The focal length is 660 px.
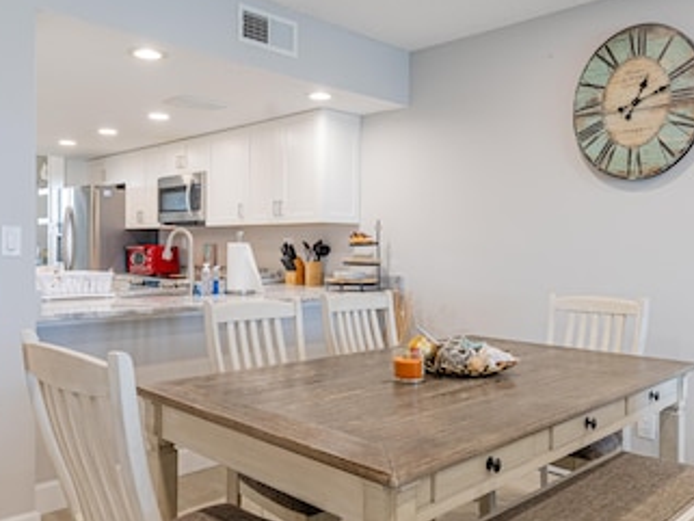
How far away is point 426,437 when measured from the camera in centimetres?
145

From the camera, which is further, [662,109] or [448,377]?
[662,109]

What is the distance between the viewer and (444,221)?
13.2 feet

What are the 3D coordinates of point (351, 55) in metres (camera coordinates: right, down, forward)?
(0.02, -1.19, 3.81)

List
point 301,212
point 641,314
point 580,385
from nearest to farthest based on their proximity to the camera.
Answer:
point 580,385, point 641,314, point 301,212

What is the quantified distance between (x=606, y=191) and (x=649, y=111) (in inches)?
16.7

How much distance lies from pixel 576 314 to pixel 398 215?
1492mm

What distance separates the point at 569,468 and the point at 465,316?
146 cm

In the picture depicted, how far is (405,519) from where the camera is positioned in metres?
1.27

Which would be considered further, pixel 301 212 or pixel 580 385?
pixel 301 212

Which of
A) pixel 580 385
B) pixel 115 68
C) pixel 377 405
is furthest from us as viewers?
pixel 115 68

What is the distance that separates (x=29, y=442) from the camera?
99.3 inches

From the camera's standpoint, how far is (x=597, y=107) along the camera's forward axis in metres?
3.36

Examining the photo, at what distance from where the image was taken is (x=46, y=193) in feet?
22.3

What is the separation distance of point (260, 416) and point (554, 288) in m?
2.37

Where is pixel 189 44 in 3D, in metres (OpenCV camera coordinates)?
(-0.72, -0.99, 2.96)

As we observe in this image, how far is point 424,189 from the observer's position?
4.14m

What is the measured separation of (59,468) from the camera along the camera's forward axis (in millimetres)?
1418

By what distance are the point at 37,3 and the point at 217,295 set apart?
180 centimetres

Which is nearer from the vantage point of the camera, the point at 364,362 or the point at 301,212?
the point at 364,362

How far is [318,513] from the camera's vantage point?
1893mm

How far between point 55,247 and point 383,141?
3968 millimetres

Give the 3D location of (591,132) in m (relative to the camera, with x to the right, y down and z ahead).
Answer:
(1.23, -0.65, 3.39)
